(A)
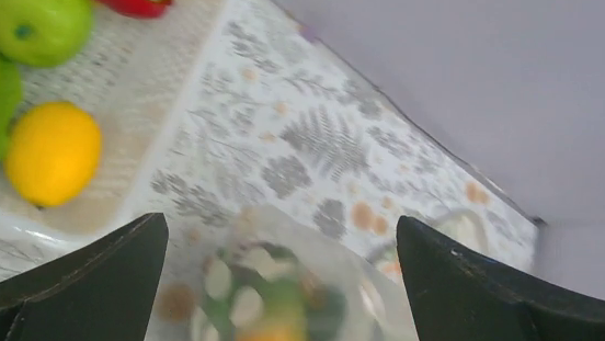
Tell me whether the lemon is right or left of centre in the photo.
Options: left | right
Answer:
left
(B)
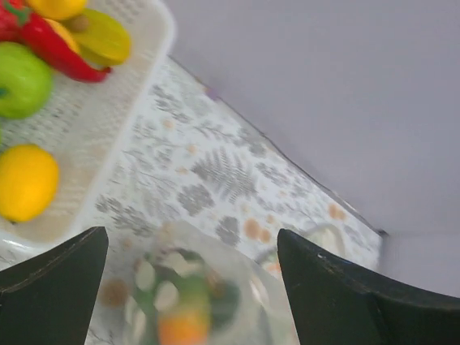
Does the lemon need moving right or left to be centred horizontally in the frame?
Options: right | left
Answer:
right
